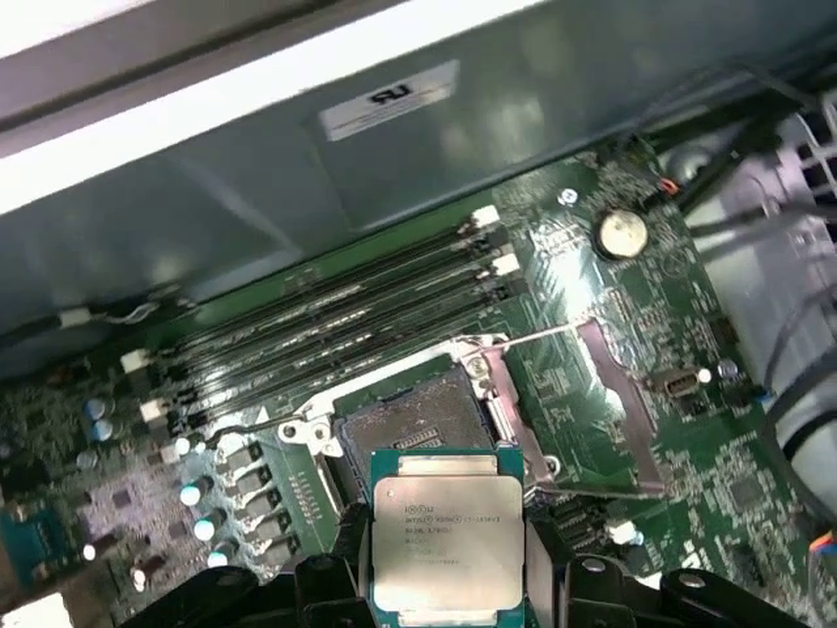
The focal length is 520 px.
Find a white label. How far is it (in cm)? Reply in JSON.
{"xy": [432, 85], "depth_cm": 11.1}
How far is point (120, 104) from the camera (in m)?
0.07
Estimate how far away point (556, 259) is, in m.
0.22
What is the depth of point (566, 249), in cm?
22.3
